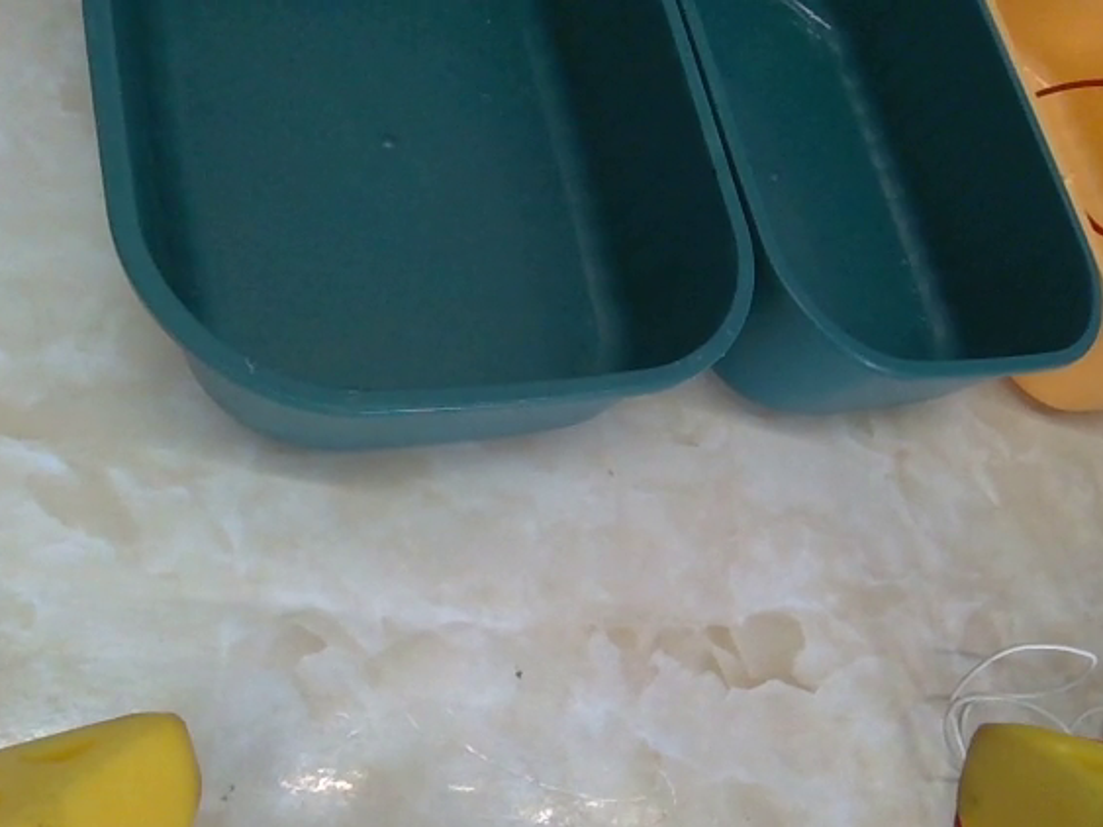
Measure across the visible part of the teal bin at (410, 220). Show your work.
Real span: about 16.2 cm
Opposite edges: (112, 224), (745, 224)
Apparent span = 745 - 112 = 633 px
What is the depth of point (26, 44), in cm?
22.8
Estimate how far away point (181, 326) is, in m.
0.156
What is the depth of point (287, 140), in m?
0.248
